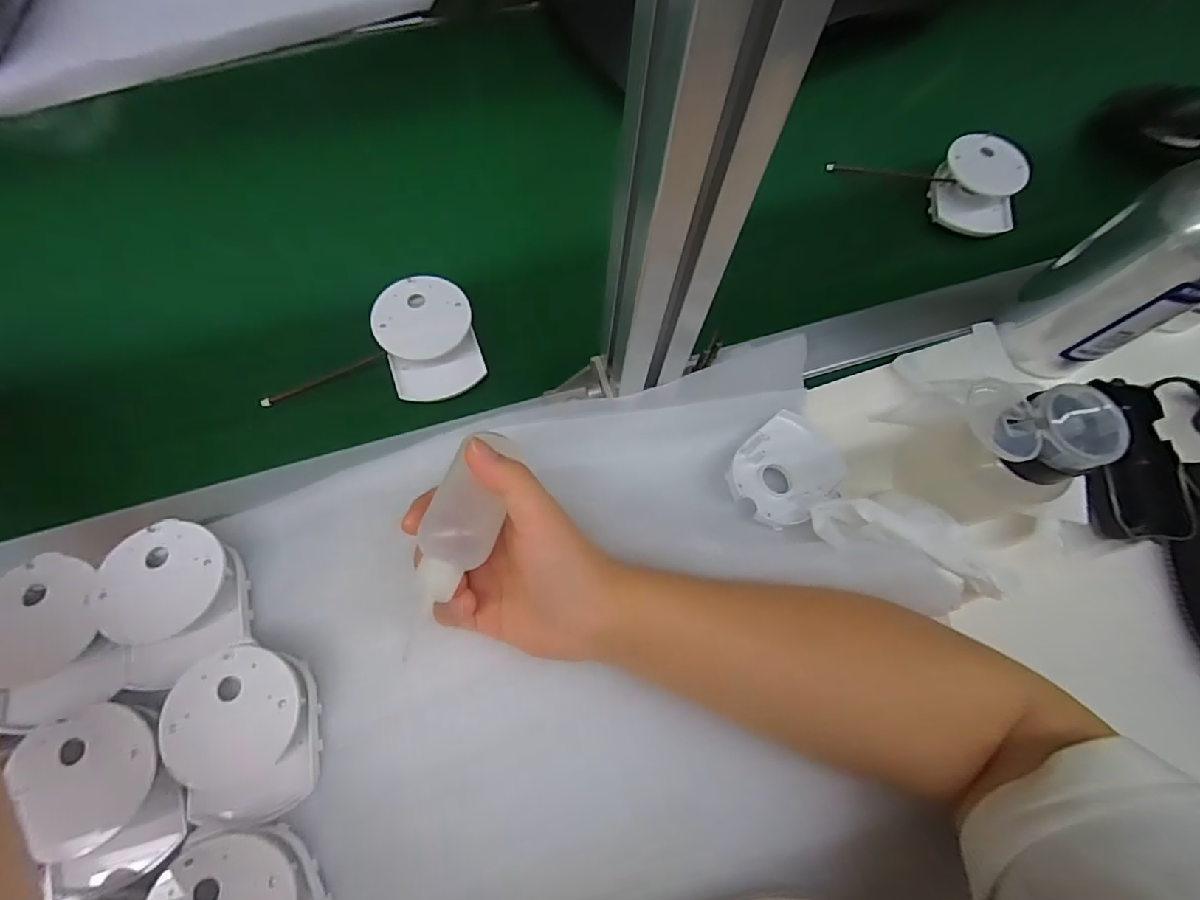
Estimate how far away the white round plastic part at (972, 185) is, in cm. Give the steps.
Edge pixels: (978, 132), (978, 238)
Actual size ≈ 8.8 cm
Apparent size = 238 - 132 = 106 px
Focal length ≈ 540 px
Distance from the camera = focal length * actual size / apparent size = 540 * 8.8 / 106 = 44.8 cm
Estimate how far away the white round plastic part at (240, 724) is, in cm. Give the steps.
Edge pixels: (241, 644), (241, 825)
Actual size ≈ 9.3 cm
Apparent size = 825 - 644 = 181 px
Distance from the camera = focal length * actual size / apparent size = 540 * 9.3 / 181 = 27.7 cm
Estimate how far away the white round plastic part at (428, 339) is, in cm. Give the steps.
Edge pixels: (411, 276), (442, 400)
Actual size ≈ 8.7 cm
Apparent size = sqrt((442 - 411)^2 + (400 - 276)^2) = 128 px
Distance from the camera = focal length * actual size / apparent size = 540 * 8.7 / 128 = 36.7 cm
